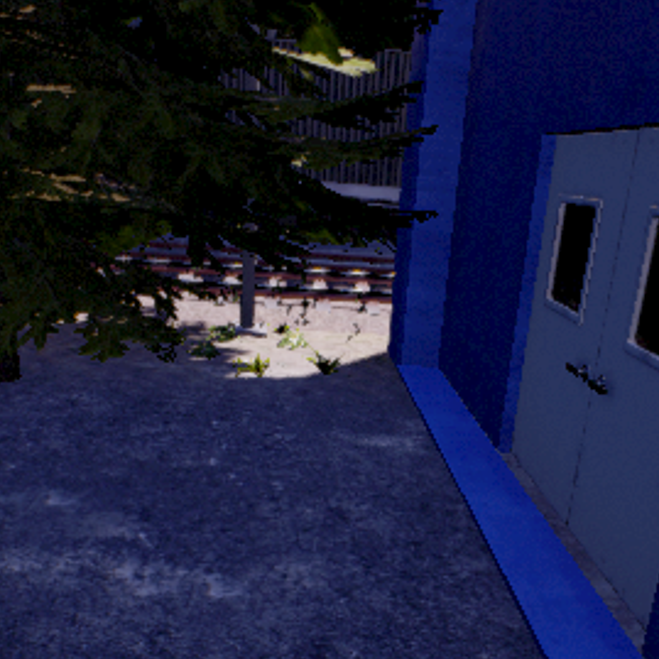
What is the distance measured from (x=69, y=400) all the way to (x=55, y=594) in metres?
3.62

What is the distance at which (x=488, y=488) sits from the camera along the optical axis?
226 inches

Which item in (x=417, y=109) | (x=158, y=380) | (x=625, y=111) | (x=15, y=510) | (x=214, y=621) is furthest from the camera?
(x=417, y=109)

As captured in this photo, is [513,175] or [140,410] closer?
[513,175]

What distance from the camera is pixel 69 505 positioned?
519 centimetres

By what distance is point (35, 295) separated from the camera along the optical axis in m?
7.01

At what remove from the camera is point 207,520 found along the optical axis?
16.6 ft

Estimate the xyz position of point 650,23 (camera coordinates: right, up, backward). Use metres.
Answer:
(1.69, 1.54, -4.42)

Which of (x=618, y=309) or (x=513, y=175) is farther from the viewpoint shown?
(x=513, y=175)

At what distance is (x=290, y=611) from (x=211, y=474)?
2.03 meters

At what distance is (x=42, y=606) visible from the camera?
156 inches

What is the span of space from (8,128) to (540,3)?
3.99m

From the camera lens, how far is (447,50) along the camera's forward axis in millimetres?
8902

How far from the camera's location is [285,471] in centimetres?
600

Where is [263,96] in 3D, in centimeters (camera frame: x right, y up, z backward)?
(-47, 165, -640)

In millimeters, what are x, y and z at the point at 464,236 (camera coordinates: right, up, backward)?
(1443, 898, -8580)

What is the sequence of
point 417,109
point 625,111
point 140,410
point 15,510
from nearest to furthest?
point 625,111, point 15,510, point 140,410, point 417,109

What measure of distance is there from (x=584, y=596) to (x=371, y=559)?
4.20 feet

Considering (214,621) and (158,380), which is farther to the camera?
(158,380)

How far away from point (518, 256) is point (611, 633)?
3.42m

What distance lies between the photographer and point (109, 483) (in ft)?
18.3

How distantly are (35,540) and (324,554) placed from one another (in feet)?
5.73

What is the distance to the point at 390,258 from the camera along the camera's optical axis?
18822mm
